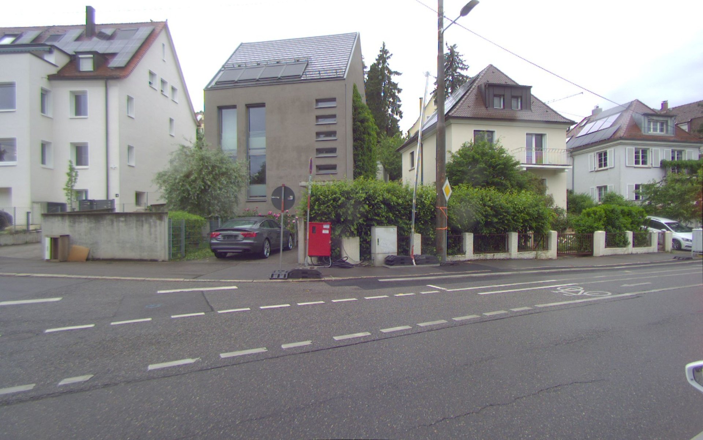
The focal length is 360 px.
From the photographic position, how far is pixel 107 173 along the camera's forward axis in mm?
21781

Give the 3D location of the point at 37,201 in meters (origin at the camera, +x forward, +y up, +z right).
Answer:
(20.58, 1.17, -18.05)

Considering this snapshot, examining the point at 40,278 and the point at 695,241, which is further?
the point at 695,241

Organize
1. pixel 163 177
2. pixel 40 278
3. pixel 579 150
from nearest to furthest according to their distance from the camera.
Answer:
pixel 40 278 < pixel 163 177 < pixel 579 150

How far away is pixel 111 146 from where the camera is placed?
71.6 ft

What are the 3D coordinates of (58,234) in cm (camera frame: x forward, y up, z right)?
(1147, -36, -942)

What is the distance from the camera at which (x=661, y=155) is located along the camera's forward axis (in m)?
32.1

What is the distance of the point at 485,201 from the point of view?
13.9m

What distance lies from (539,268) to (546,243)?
15.8ft

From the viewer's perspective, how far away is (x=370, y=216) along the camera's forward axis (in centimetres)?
1176

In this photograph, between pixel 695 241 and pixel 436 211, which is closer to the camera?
pixel 436 211

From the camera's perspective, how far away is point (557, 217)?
80.2ft

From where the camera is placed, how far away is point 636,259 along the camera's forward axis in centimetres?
1495

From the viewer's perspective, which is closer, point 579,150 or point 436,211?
point 436,211

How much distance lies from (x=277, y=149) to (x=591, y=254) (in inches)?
631

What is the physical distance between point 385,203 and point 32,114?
22164mm

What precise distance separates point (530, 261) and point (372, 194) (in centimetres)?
612

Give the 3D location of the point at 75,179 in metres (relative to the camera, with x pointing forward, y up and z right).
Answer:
(21.89, 2.49, -16.89)

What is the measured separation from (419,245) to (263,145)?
1051 centimetres

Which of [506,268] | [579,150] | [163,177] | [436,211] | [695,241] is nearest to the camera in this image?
[506,268]

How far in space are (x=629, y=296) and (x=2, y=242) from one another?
20398mm

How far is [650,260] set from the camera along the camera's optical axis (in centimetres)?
1454

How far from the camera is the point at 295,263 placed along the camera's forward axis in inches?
430
